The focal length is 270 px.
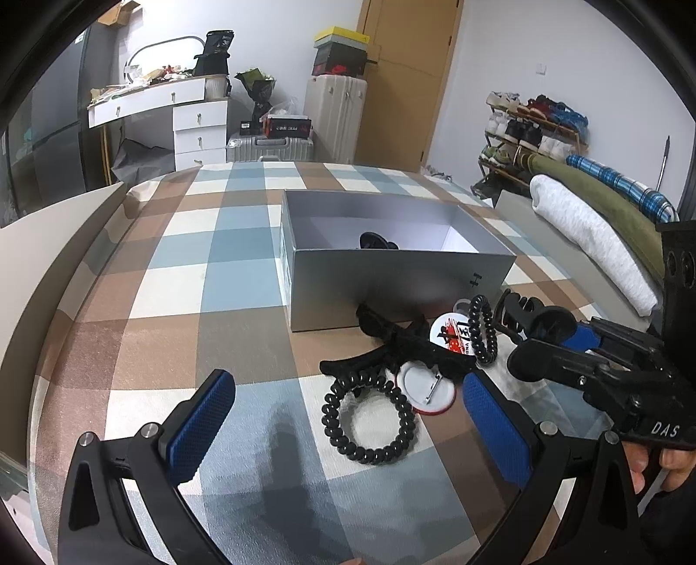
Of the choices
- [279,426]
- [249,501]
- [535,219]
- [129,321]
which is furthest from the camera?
[535,219]

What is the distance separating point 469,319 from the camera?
18.4cm

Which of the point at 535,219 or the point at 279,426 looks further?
the point at 535,219

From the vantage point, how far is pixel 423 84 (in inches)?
68.61

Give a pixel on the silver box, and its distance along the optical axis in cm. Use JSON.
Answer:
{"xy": [391, 278], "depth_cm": 17.0}

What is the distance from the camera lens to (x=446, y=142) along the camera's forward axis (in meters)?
1.983

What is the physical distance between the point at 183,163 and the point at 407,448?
1815 millimetres

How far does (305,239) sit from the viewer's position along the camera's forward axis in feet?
0.779

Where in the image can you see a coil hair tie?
(369, 417)

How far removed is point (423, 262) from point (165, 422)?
16.2cm

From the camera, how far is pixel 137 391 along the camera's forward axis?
119 millimetres

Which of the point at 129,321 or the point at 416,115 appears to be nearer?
the point at 129,321

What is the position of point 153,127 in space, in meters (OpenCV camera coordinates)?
(-1.446, -1.257, 1.284)

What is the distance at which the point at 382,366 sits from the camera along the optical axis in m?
0.164

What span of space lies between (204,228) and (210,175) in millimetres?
218

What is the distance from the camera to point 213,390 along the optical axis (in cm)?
8.9

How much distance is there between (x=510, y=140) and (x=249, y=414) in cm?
170.6

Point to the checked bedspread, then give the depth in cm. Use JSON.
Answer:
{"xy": [173, 278], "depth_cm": 19.8}

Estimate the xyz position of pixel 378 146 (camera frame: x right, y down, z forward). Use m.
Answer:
(0.267, -1.321, 2.078)

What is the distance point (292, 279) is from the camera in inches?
5.89
